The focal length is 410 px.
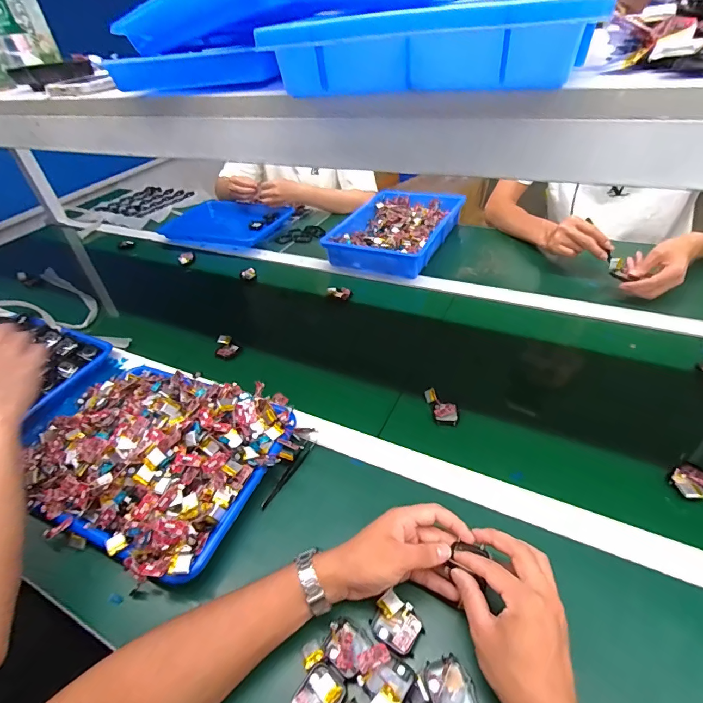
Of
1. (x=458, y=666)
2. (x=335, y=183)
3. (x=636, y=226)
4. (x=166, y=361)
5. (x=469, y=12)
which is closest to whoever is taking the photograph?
(x=469, y=12)

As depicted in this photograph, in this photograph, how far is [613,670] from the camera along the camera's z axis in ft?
1.153

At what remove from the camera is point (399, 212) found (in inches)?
41.12

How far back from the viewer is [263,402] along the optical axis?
1.873 feet

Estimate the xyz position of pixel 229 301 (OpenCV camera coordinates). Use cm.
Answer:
(-59.5, -24.4, 198.4)

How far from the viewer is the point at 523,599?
323 mm

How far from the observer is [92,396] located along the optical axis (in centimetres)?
59.0

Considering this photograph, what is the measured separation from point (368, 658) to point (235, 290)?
1753 mm

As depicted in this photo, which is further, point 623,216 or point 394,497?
point 623,216

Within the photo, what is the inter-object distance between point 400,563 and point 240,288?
1680 millimetres

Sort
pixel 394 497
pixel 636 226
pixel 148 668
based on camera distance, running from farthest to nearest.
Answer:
1. pixel 636 226
2. pixel 394 497
3. pixel 148 668

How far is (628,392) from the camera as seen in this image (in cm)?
108.2

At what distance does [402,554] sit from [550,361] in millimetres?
837

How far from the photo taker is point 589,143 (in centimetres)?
25.7

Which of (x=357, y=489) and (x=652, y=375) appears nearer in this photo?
(x=357, y=489)

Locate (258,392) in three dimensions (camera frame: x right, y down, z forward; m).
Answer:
(-0.131, 0.057, 0.573)

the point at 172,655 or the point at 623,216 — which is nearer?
the point at 172,655

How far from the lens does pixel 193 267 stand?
3.326 ft

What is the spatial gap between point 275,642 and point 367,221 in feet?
2.941

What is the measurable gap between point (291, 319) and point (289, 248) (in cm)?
74.0

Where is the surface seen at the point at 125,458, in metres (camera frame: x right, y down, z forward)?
(-0.269, 0.128, 0.484)

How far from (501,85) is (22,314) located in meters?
0.997

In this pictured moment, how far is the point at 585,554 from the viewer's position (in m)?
0.422
